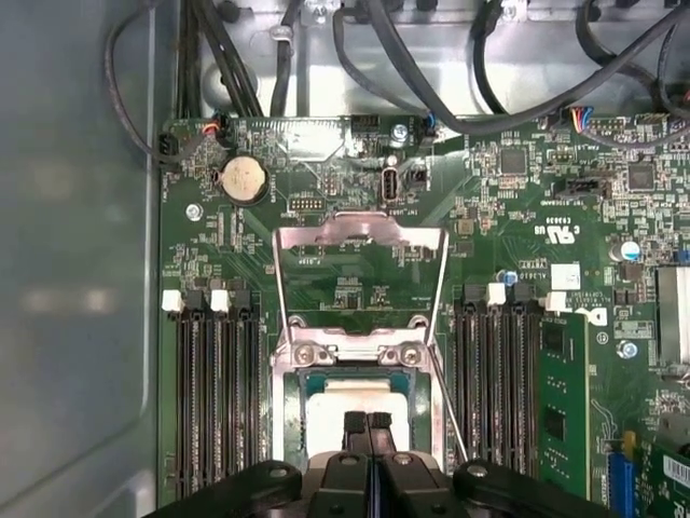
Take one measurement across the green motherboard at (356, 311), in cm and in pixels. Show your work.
Real size ≈ 21.6 cm
Opposite edges: (163, 307), (658, 319)
Size in the image = sqrt((658 - 163)^2 + (319 - 307)^2) = 495 px
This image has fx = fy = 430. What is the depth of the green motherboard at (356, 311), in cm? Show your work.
Depth = focal length * real size / size in the image = 430 * 21.6 / 495 = 18.8 cm
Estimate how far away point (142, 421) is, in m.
0.18
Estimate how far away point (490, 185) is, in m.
0.19
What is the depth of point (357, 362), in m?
0.19
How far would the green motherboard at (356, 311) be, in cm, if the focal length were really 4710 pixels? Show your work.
Depth = focal length * real size / size in the image = 4710 * 21.6 / 495 = 205.5 cm
